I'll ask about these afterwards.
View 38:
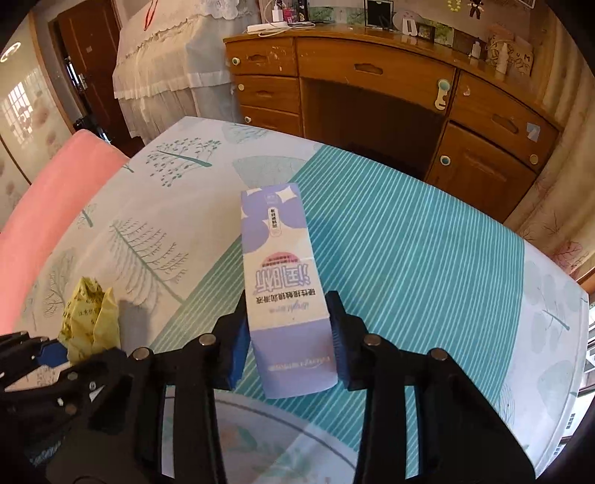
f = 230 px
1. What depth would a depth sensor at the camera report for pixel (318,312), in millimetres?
Close to 92mm.
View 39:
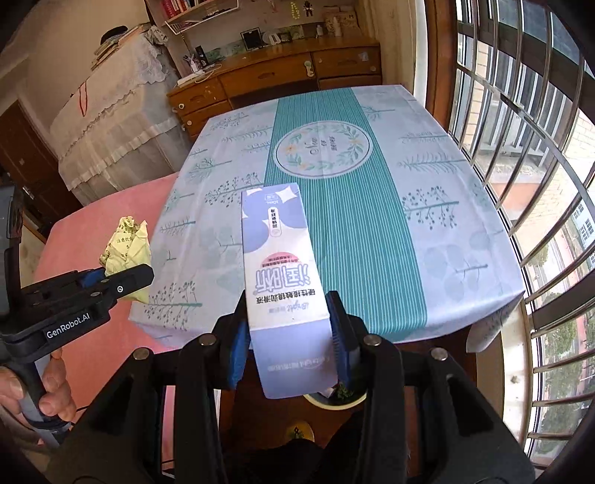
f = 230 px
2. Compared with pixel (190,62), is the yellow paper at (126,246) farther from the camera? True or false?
False
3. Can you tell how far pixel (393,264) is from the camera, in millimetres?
I'd estimate 282mm.
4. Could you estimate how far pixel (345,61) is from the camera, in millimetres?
I'd estimate 868mm.
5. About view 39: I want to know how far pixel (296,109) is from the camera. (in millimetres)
Depth: 570mm.
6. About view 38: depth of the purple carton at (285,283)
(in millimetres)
About 101mm.
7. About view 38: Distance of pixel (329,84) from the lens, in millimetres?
Depth: 617mm.
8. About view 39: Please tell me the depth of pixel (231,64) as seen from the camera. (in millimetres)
Roughly 992mm from the viewpoint.
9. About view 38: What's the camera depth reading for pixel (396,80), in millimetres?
Looks like 477mm.
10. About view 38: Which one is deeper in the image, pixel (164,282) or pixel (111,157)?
It's pixel (111,157).
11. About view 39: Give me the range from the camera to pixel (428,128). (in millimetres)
419mm.
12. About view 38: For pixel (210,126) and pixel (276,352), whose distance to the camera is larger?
Pixel (210,126) is the farther one.
